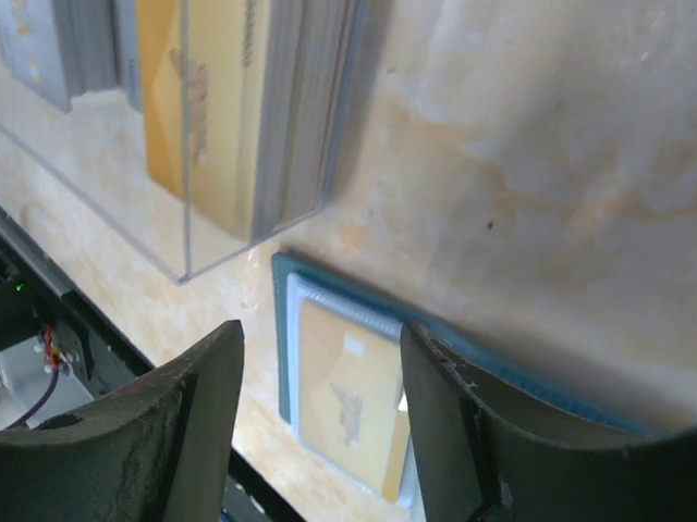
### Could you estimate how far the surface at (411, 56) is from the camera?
13.3 cm

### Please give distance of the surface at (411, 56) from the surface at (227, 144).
5.8 cm

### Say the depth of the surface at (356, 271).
17.9 cm

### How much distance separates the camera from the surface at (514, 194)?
12.9 cm

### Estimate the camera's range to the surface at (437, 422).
10.3 cm

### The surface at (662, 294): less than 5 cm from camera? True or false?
False

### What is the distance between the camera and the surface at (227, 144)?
13.6 cm

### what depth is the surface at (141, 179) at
25.5 cm

